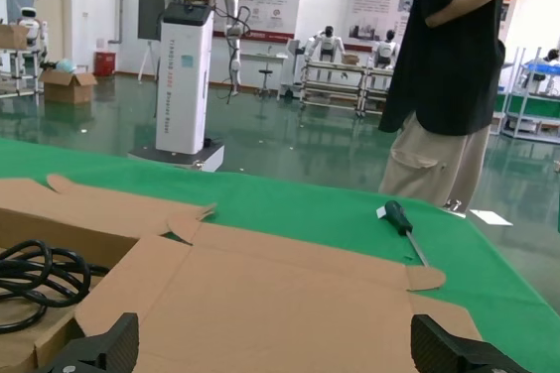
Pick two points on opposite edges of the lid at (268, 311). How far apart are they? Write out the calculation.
Physical size ≈ 34.7 cm
Endpoints: (75, 311), (467, 311)
Size in the image = 467 - 75 = 392 px
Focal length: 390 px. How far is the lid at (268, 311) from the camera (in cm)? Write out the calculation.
Distance = focal length · physical size / size in the image = 390 · 34.7 / 392 = 34.5 cm
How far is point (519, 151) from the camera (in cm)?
474.3
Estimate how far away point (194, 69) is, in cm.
243.2
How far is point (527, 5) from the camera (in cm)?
537.0
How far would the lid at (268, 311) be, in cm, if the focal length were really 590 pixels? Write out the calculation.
Distance = focal length · physical size / size in the image = 590 · 34.7 / 392 = 52.2 cm
